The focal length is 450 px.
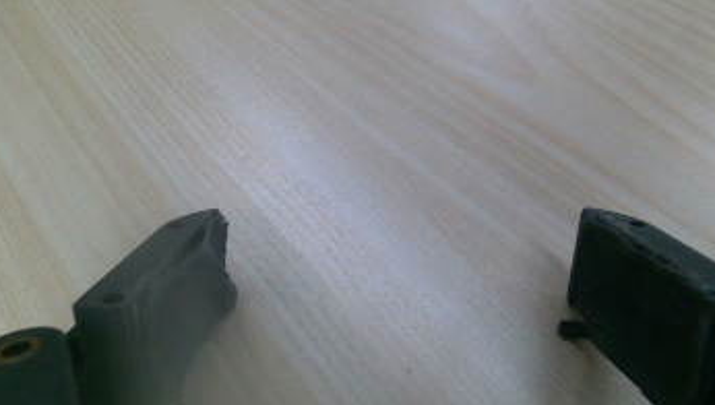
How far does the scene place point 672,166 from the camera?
0.122 m

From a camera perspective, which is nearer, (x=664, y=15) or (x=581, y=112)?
(x=581, y=112)

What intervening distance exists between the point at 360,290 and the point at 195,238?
0.042m

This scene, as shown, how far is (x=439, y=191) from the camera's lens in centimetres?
11.9

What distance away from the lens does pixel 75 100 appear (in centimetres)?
13.4

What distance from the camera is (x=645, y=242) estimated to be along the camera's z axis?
2.88 inches

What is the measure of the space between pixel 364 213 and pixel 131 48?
0.316 feet

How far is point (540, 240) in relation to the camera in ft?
0.367

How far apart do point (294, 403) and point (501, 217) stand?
0.067 m

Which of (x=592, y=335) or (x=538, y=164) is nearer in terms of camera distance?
(x=592, y=335)

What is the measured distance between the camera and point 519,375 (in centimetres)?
9.6

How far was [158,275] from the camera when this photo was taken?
6.6 cm

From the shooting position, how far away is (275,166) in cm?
12.3

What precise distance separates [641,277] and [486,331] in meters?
0.038

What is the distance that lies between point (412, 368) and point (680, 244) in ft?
0.183

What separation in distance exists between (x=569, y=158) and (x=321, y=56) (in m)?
0.080

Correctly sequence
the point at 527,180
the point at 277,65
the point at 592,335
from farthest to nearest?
1. the point at 277,65
2. the point at 527,180
3. the point at 592,335

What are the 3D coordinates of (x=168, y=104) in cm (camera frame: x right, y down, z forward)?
(-5.6, -2.9, 13.4)

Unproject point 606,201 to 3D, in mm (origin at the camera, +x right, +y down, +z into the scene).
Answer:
(65, 0, 117)

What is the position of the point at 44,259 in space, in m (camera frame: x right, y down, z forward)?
(-0.076, 0.014, 0.109)

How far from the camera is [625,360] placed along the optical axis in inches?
2.99

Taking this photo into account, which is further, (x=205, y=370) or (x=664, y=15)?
(x=664, y=15)

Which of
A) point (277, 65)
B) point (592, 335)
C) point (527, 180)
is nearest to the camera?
point (592, 335)
